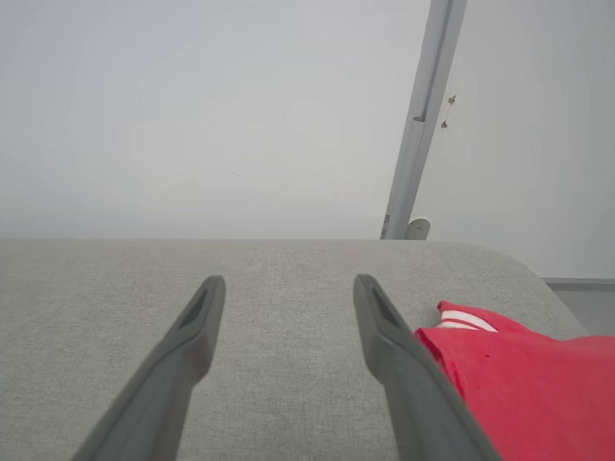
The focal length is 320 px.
I want to know how far the spot at 269,271 is from the camera. In cm, please. Roughly is fine.
Answer:
35 centimetres.
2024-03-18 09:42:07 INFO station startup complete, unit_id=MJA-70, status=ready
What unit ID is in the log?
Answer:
MJA-70
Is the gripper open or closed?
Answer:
It is open.
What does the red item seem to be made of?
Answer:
It seems to be made of soft fabric.
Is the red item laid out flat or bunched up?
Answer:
Bunched up.
